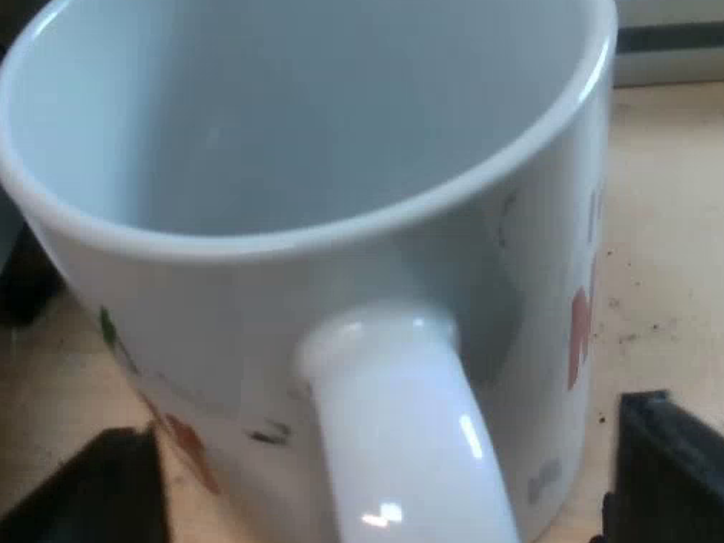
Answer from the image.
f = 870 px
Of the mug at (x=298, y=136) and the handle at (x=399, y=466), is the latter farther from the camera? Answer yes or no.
No
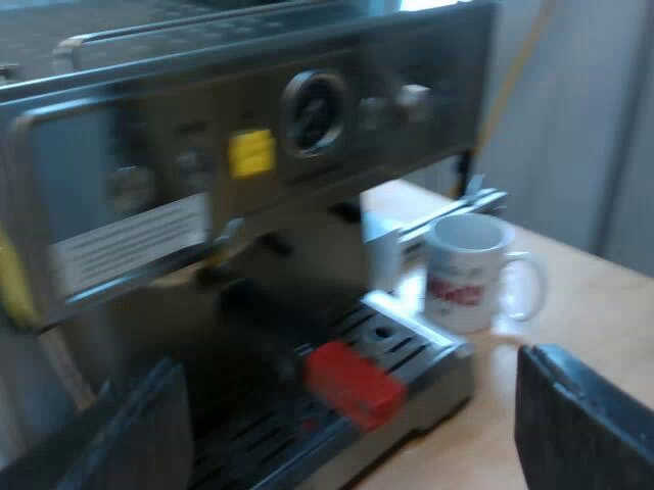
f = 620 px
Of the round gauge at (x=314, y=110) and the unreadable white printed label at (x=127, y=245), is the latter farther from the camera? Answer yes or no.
No
